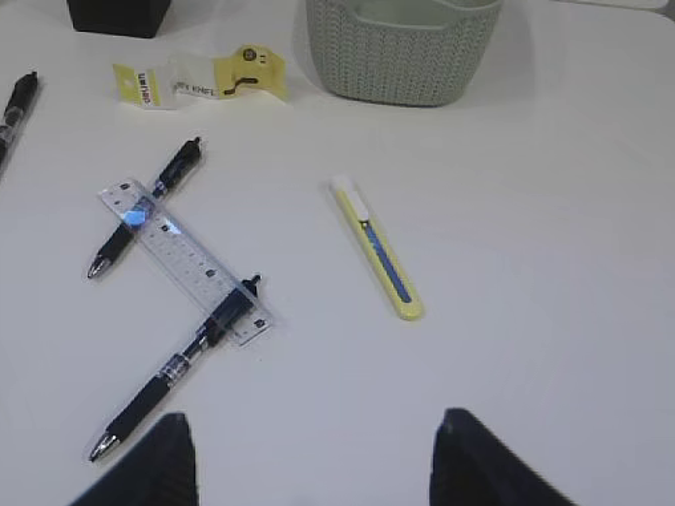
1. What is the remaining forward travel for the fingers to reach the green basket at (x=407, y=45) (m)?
0.413 meters.
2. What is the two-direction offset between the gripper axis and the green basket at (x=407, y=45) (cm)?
Right: 7.9 centimeters, up: 4.0 centimeters.
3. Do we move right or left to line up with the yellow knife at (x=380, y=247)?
Right.
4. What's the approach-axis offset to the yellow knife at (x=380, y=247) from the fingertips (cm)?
30.3 centimeters.
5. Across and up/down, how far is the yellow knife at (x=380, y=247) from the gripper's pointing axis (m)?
Right: 0.052 meters, down: 0.077 meters.
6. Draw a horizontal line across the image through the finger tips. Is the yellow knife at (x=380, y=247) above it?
Yes.
